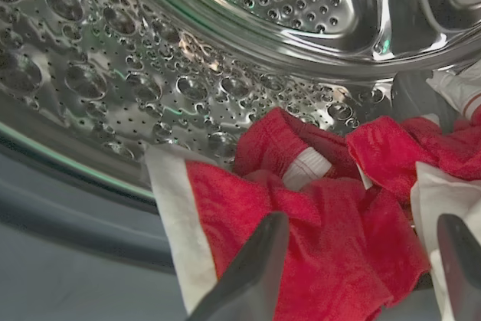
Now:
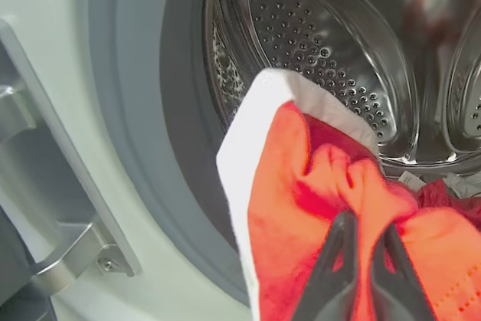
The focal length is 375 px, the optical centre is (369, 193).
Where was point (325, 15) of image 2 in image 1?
out of view
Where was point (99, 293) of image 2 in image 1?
out of view
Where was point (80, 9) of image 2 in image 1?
out of view
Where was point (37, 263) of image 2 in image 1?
out of view
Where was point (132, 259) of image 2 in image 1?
out of view
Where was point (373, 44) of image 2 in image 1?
out of view
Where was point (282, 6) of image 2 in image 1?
out of view
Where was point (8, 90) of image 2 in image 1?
out of view
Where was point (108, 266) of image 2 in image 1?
out of view
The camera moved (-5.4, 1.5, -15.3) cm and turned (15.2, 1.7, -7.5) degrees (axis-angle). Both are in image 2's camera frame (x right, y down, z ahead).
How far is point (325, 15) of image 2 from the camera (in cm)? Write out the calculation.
In image 1: out of view, so can't triangulate
Depth ≈ 43.5 cm
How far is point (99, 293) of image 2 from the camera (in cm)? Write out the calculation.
In image 1: out of view, so can't triangulate
Depth ≈ 21.3 cm
